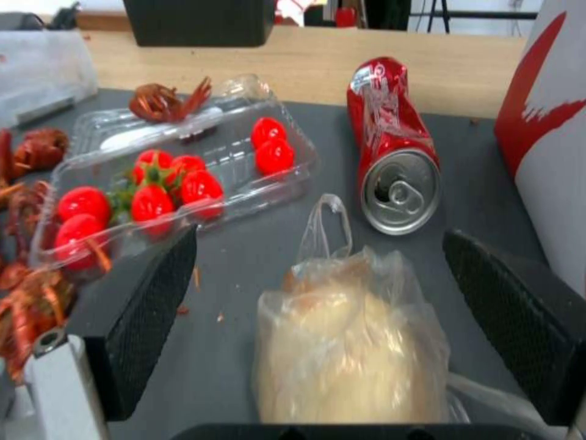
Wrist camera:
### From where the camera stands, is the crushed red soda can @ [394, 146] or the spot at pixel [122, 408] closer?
the spot at pixel [122, 408]

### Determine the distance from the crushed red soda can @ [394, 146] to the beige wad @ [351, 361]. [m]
0.121 m

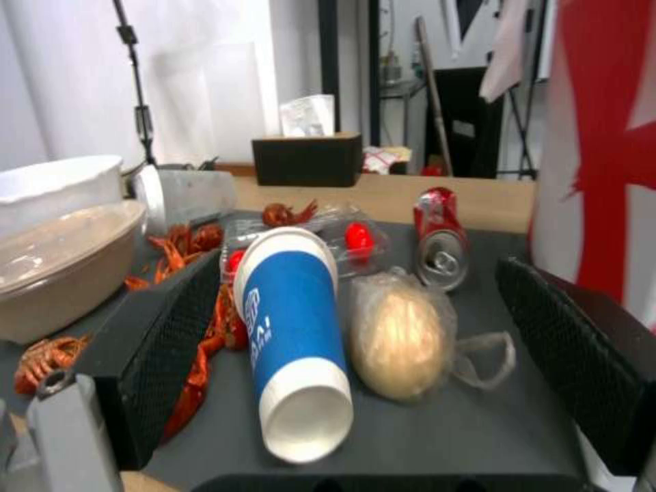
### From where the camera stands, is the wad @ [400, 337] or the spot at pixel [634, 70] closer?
the spot at pixel [634, 70]

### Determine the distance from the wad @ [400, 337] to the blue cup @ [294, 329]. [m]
0.080 m

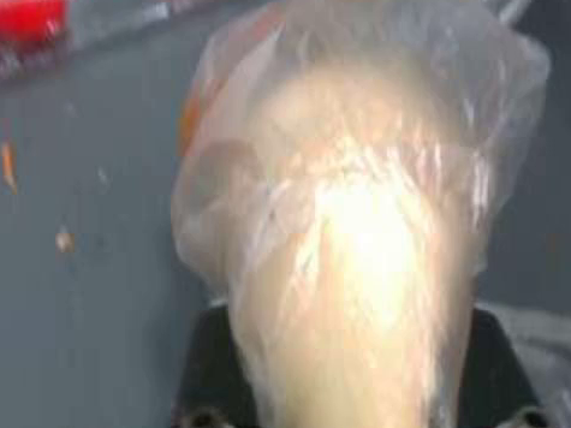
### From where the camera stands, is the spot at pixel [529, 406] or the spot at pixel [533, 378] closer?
the spot at pixel [529, 406]

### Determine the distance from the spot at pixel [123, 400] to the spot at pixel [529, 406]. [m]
0.092 m

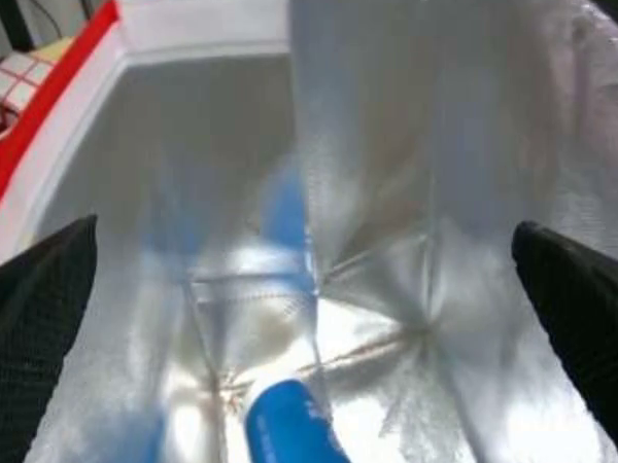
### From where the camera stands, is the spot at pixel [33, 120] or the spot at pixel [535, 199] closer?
the spot at pixel [33, 120]

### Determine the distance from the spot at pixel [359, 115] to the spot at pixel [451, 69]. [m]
0.058 m

